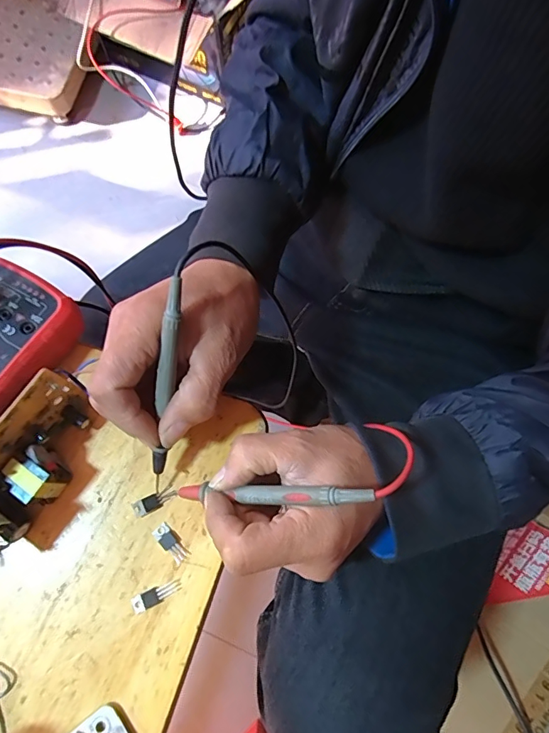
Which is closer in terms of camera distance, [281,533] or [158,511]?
[281,533]

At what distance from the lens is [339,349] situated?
0.444m

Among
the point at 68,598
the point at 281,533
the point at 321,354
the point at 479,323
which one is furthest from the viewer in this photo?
the point at 321,354

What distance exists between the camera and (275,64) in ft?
1.042

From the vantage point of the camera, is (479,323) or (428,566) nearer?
(428,566)

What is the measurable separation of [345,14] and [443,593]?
0.359m

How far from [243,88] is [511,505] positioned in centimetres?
34.7

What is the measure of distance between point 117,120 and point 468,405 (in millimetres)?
1083

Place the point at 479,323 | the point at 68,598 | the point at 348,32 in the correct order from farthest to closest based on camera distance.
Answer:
the point at 479,323
the point at 68,598
the point at 348,32

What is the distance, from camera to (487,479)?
0.913ft

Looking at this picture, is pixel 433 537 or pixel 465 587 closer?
pixel 433 537

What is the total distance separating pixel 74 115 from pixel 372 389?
101.8 centimetres

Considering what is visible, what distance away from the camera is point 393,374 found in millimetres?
407

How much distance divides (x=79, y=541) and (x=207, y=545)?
3.31 inches

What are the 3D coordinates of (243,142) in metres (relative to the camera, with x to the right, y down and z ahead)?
(-0.021, -0.155, 0.307)

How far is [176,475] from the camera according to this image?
306 millimetres

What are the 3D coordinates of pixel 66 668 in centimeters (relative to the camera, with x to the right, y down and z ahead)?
(-12.8, 18.5, 27.3)

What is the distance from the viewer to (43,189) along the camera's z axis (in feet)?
3.244

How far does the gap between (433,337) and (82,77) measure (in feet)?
3.381

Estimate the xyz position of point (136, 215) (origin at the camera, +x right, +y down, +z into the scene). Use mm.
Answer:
(-304, -333, 979)

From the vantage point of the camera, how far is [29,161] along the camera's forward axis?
99.9cm

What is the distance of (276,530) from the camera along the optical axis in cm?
23.2

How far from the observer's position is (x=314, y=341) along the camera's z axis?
1.501 ft
